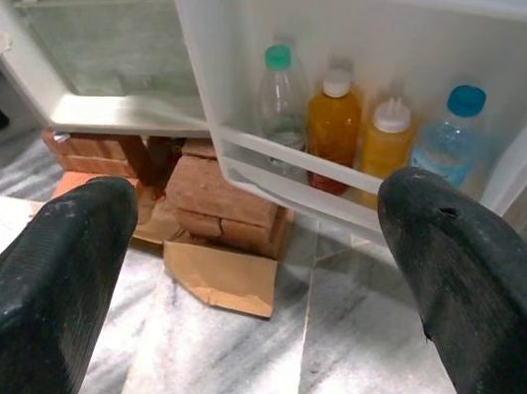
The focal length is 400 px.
**Tapping the teal cap near 466,100 on its left edge sends it which way, away from the centre or toward the centre of the image?**
Away from the centre.

**Would sliding the green cap near 277,57 leftward in the image start closing the horizontal gap to the teal cap near 466,100?**
No.

**Which side of the green cap near 277,57, right or left from the camera's view, can a gripper come in from sideways with no risk of bumping the orange bottle near 390,133?**
Left.

**In a top-to-bottom list of what's in the photo, would the orange bottle near 390,133 be placed after the green cap near 277,57?**
Yes.

**Suppose two copies of the orange bottle near 390,133 slid sideways at the same speed in opposite directions. Which way, left or right, is the one that exits the photo last going?**
Left.

